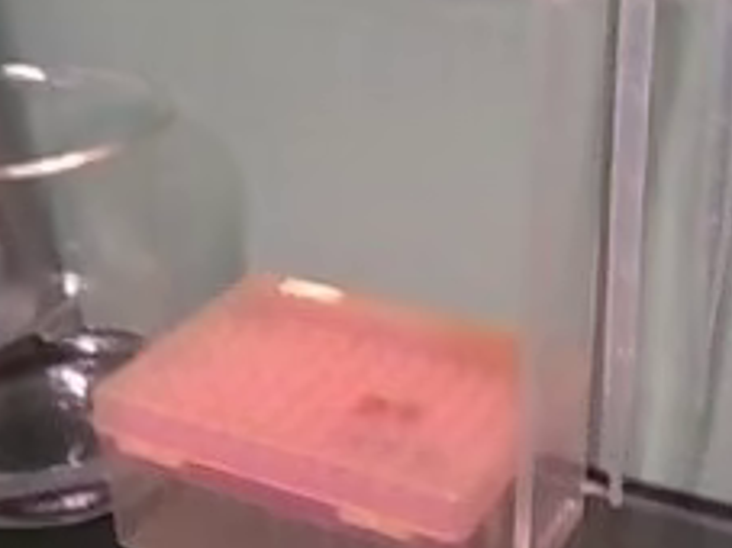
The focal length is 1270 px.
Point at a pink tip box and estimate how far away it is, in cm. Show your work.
Location: (330, 430)
Endpoints: (95, 397), (510, 505)
Apparent size = √((510 − 95)² + (505 − 397)²) = 429 px
Physical size ≈ 11.9 cm
Distance = focal length × physical size / apparent size = 1270 × 11.9 / 429 = 35.2 cm
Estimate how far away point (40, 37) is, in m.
0.435
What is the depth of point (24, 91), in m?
0.398
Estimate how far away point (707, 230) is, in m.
0.360
